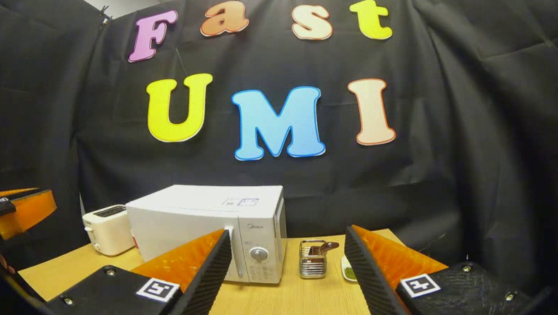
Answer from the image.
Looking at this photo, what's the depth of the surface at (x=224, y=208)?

51.9 cm

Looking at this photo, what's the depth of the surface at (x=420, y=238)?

75.3 cm

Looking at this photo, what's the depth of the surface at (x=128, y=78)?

86.5 cm

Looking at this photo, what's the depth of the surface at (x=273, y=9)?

84.2 cm

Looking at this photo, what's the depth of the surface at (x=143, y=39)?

84.1 cm

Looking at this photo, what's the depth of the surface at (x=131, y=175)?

87.8 cm

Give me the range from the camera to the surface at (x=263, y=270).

48.8 cm

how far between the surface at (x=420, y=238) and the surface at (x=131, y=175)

129.5 cm

